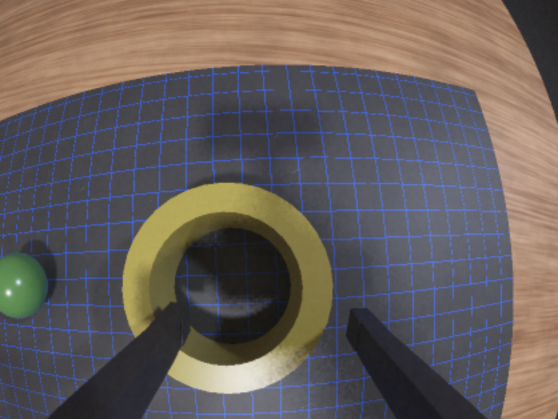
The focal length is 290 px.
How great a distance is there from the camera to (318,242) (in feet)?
0.47

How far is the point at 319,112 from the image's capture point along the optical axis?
214 mm

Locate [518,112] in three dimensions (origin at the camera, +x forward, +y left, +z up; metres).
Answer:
(0.245, -0.270, 0.119)

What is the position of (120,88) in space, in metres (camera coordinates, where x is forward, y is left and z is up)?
(0.208, 0.128, 0.106)

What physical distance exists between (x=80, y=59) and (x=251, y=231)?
0.789 feet

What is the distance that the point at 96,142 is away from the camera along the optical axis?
0.20 m

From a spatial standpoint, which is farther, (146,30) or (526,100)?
(526,100)

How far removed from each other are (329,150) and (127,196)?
0.15 m

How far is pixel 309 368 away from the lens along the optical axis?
0.17 metres

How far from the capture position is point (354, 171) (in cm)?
20.5

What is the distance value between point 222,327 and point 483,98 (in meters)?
0.32

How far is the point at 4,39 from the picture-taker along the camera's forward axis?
0.23m

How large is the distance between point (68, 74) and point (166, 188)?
0.566 feet

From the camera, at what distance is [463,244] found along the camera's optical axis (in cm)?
20.1

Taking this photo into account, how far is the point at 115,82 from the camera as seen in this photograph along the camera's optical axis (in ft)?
0.69

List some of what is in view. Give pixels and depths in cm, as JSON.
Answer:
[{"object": "ball", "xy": [18, 284], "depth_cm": 12.9}]

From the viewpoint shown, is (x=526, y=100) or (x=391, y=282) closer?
(x=391, y=282)
